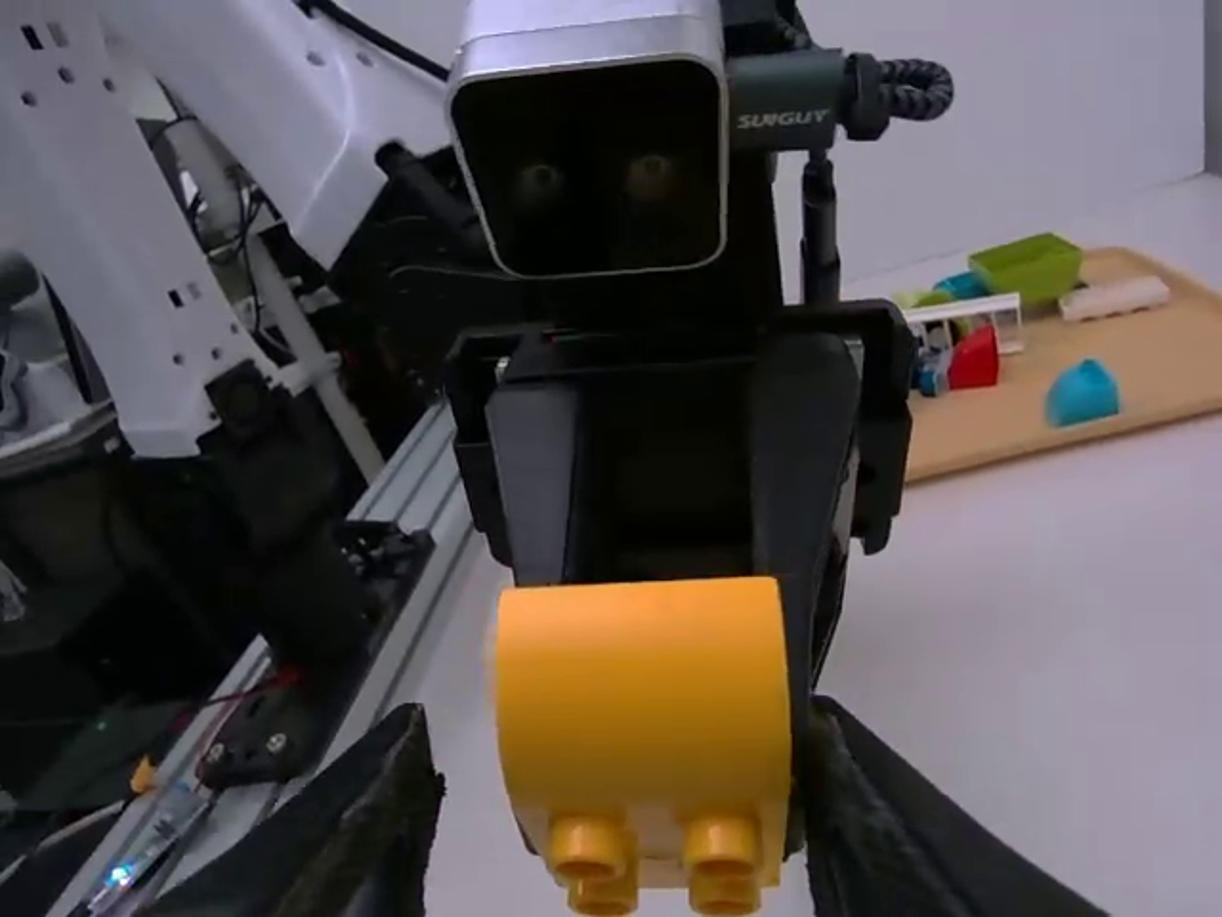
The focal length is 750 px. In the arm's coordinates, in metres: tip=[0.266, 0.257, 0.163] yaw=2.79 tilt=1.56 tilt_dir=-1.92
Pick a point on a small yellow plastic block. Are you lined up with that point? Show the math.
Small yellow plastic block: at (642, 692)
Spot straight below the gripper: (618, 742)
Offset right in the image ≈ 0.008 m
Offset up in the image ≈ -0.010 m (measured parallel to the ground, though from here the point appears above the landing spot)
Image right, in the arm's axes = (cos(yaw), sin(yaw)) = (cos(2.79), sin(2.79)) = (-0.939, 0.344)
Image up, in the arm's axes = (-sin(yaw), cos(yaw)) = (-0.344, -0.939)
Move = offset right × image right + offset up × image up = 0.008 × (-0.939, 0.344) + (-0.010) × (-0.344, -0.939) = (-0.004, 0.012) m
New position = tip + move = (0.266, 0.257) + (-0.004, 0.012) = (0.262, 0.269) m
Length of the move = √((-0.004)² + 0.012²) = 0.013 m
Lined up (within 0.02 m)? 0.013 < 0.02, so yes
